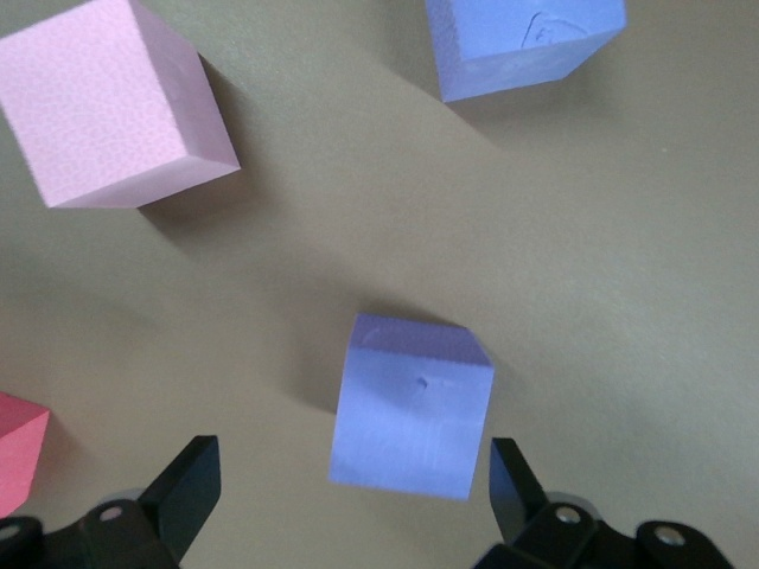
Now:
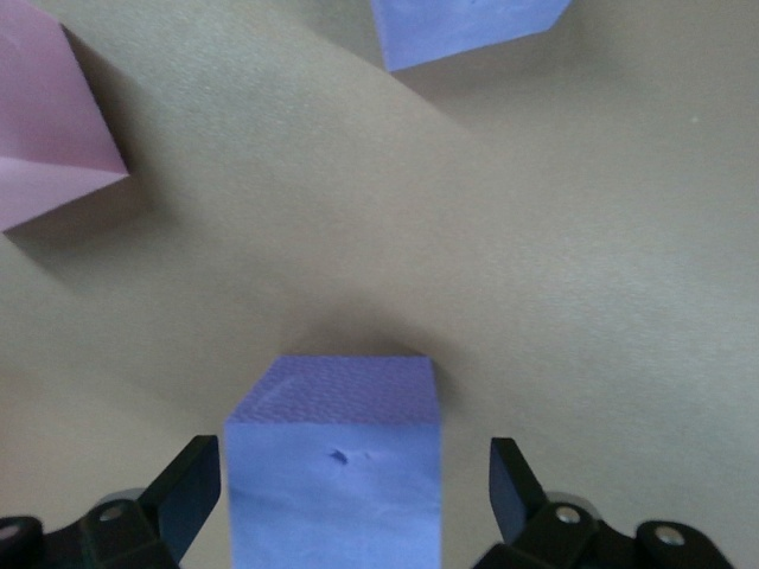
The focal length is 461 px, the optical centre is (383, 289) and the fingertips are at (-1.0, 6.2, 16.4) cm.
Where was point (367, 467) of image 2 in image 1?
[439, 390]
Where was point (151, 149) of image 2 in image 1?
[258, 150]
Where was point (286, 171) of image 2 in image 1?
[362, 172]
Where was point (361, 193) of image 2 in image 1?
[418, 191]
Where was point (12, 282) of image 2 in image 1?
[140, 246]
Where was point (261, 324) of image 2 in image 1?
[337, 291]
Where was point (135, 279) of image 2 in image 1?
[239, 249]
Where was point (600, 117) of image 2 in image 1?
[596, 144]
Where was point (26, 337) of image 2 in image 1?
[149, 290]
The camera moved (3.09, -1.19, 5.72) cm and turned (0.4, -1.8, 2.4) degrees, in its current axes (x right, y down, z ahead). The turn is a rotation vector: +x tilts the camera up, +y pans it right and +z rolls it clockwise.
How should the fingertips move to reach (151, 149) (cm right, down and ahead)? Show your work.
In image 1: (258, 150)
Lens distortion: small
With the camera's turn undone = (258, 150) rotated by (-0.4, 1.8, -2.4) degrees = (268, 160)
Shift in x = 268 - 151 = 117 px
Pixels from centre = 268 - 383 = -115 px
Depth = (focal length * move right - pixels from centre * move ahead) / shift = (461 * 3.09 - (-115) * 5.72) / 117 = (1424.49 - (-657.8)) / 117 = 2082.29 / 117 = 17.8 cm
Right of the camera = (x - centre x) * depth / focal length = (151 - 383) * 17.8 / 461 = -9.0 cm
Down from the camera = (y - centre y) * depth / focal length = (149 - 289) * 17.8 / 461 = -5.4 cm
Offset = (right, down, depth) - fingertips = (-9.0, -5.4, 17.8) - (-1.0, 6.2, 16.4) = (-8.0, -11.6, 1.4) cm
If I closed now, would that point be between the fingertips? no
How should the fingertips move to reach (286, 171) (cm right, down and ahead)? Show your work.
In image 1: (362, 172)
Lens distortion: small
With the camera's turn undone = (362, 172) rotated by (-0.4, 1.8, -2.4) degrees = (372, 176)
Shift in x = 372 - 286 = 86 px
Pixels from centre = 372 - 383 = -11 px
Depth = (focal length * move right - pixels from centre * move ahead) / shift = (461 * 3.09 - (-11) * 5.72) / 86 = (1424.49 - (-62.92)) / 86 = 1487.41 / 86 = 17.3 cm
Right of the camera = (x - centre x) * depth / focal length = (286 - 383) * 17.3 / 461 = -3.6 cm
Down from the camera = (y - centre y) * depth / focal length = (171 - 289) * 17.3 / 461 = -4.4 cm
Offset = (right, down, depth) - fingertips = (-3.6, -4.4, 17.3) - (-1.0, 6.2, 16.4) = (-2.6, -10.6, 0.9) cm
If I closed now, would that point be between the fingertips? no
